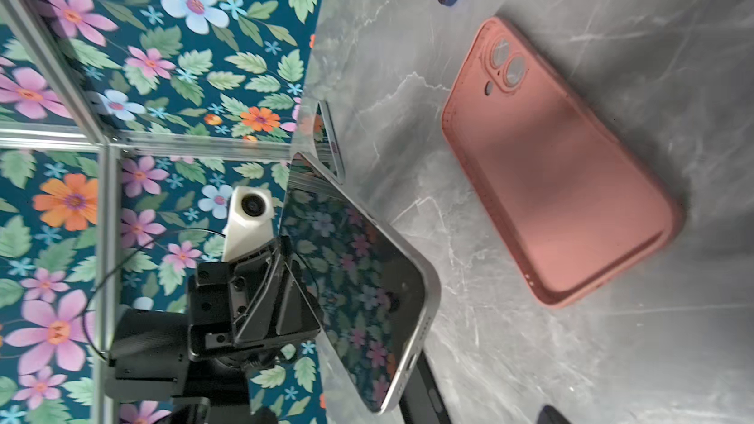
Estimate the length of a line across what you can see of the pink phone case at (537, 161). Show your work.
True size ~ 7.5 cm
Edge pixels: (483, 203), (596, 116)
Size in the image = sqrt((596 - 483)**2 + (203 - 116)**2) = 143 px
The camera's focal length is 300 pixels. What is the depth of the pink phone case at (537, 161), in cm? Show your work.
Depth = focal length * true size / size in the image = 300 * 7.5 / 143 = 15.7 cm
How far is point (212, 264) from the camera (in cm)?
24.9
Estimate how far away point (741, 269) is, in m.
0.102
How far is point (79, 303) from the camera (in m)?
0.611
